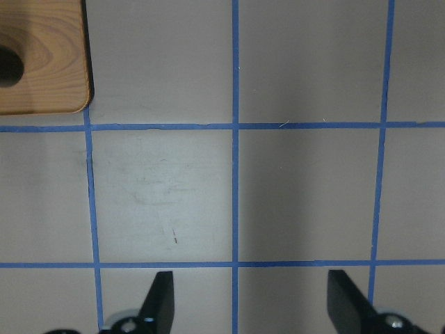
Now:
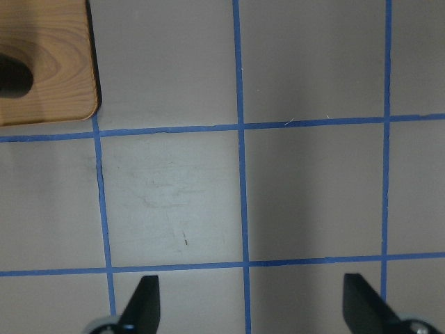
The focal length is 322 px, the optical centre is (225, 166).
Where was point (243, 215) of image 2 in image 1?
[233, 215]
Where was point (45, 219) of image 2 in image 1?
[33, 212]
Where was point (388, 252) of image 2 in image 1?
[377, 258]
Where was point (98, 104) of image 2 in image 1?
[90, 97]
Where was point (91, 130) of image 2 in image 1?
[82, 123]
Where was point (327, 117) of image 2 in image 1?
[323, 120]
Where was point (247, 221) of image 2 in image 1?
[238, 222]
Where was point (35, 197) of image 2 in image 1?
[23, 190]
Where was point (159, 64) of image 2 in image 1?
[154, 58]
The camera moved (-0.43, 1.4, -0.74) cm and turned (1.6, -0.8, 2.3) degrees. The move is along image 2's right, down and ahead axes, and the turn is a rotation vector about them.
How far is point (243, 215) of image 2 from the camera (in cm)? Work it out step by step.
Same point in image 1: (233, 215)
Lens distortion: small
Corrected for the turn = (233, 215) rotated by (-1.6, 0.8, -2.3) degrees = (240, 224)
Shift in y = 224 - 215 = 9 px, too small to triangulate
Depth ≈ 55.4 cm
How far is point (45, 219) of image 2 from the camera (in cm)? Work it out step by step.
Same point in image 1: (33, 212)
Lens distortion: small
Corrected for the turn = (33, 212) rotated by (-1.6, 0.8, -2.3) degrees = (40, 228)
Shift in y = 228 - 219 = 9 px, too small to triangulate
Depth ≈ 55.7 cm
